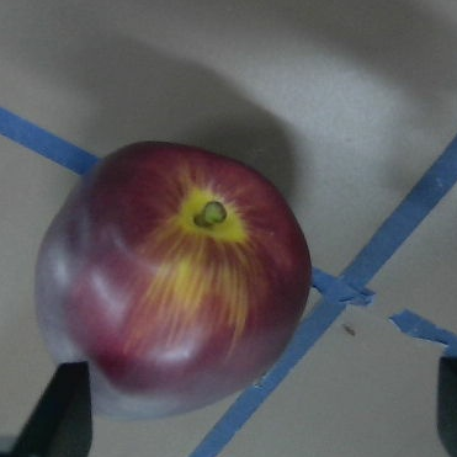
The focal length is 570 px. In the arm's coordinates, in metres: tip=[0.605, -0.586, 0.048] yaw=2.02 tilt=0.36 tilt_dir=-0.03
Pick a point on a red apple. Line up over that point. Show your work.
Red apple: pixel (175, 264)
Where the gripper would land: (275, 264)
Gap right in the image ~ -0.019 m
Gap up in the image ~ 0.044 m
Image right, in the arm's axes = (cos(yaw), sin(yaw)) = (cos(2.02), sin(2.02)) = (-0.434, 0.901)
Image up, in the arm's axes = (-sin(yaw), cos(yaw)) = (-0.901, -0.434)
Move = gap right * image right + gap up * image up = -0.019 * (-0.434, 0.901) + 0.044 * (-0.901, -0.434) = (-0.031, -0.036) m
Target = tip + move = (0.605, -0.586) + (-0.031, -0.036) = (0.574, -0.622) m
Length of the move = sqrt((-0.031)**2 + (-0.036)**2) = 0.048 m
Already lined up (within 0.02 m)? 0.048 >= 0.02, so no
